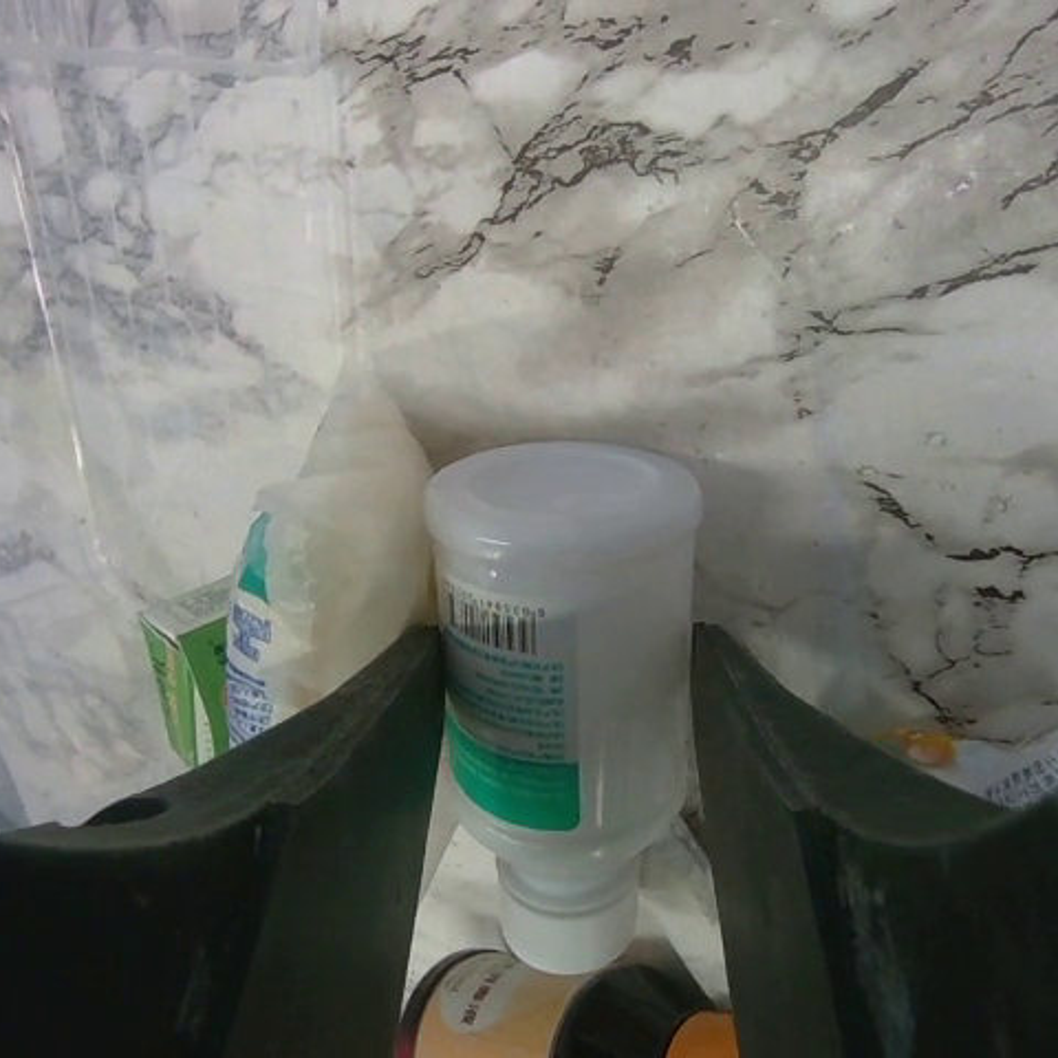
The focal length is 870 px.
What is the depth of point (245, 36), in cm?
18.7
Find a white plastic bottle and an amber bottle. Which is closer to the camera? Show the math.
White plastic bottle: pixel (563, 660), depth ≈ 13.4 cm
Amber bottle: pixel (534, 1019), depth ≈ 19.1 cm
Depths: 13.4 < 19.1
Closer: white plastic bottle
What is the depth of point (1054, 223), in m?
0.112
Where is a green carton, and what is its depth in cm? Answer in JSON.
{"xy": [181, 660], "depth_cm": 16.9}
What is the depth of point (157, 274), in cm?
23.7
